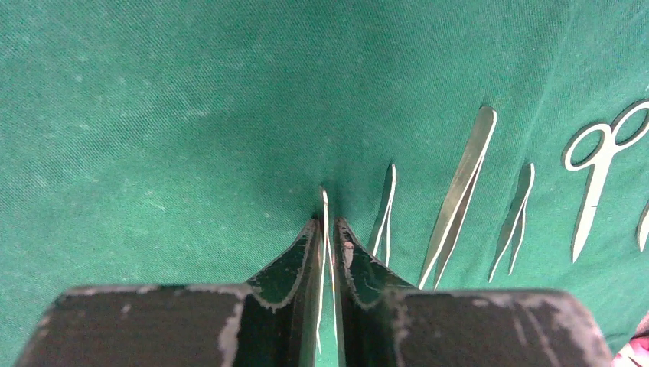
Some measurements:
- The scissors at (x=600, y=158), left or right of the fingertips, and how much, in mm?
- About 152mm to the right, I think.
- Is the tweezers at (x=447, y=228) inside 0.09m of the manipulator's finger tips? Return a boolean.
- True
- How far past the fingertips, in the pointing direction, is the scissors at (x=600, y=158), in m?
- The scissors at (x=600, y=158): 0.044m.
